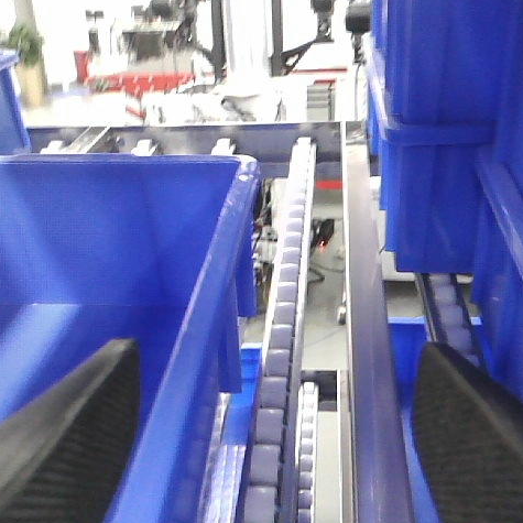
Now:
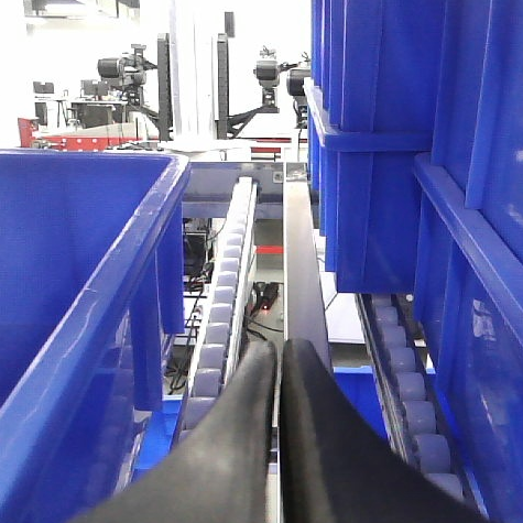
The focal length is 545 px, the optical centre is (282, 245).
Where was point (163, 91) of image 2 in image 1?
[216, 29]
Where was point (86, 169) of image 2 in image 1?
[163, 173]
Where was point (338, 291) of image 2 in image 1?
[398, 270]
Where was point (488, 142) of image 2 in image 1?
out of view
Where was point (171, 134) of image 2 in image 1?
[224, 72]
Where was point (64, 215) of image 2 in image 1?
[145, 213]
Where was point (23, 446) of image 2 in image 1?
[160, 493]
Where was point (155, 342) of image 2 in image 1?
[234, 336]
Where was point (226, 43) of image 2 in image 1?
out of view
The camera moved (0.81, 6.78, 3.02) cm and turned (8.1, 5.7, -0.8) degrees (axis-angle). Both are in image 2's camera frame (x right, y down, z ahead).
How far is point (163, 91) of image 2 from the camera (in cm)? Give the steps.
Same point in image 1: (216, 29)
Lens distortion: small
With the camera's turn undone = (216, 29) rotated by (-8.1, -5.7, 0.8) degrees = (167, 110)
Disparity in y = 110 - 91 = 19 px
Pixels from centre = 110 - 245 = -135 px
Depth = (focal length * move down - pixels from centre * move ahead) / disparity = (545 * 6.78 - (-135) * 3.02) / 19 = (3695.1 - (-407.7)) / 19 = 4102.8 / 19 = 215.9 cm
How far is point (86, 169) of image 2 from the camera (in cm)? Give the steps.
Same point in image 1: (163, 173)
Lens distortion: small
With the camera's turn undone = (163, 173) rotated by (-8.1, -5.7, 0.8) degrees = (107, 248)
Disparity in y = 248 - 169 = 79 px
Pixels from centre = 248 - 245 = 3 px
Depth = (focal length * move down - pixels from centre * move ahead) / disparity = (545 * 6.78 - 3 * 3.02) / 79 = (3695.1 - 9.06) / 79 = 3686.04 / 79 = 46.7 cm
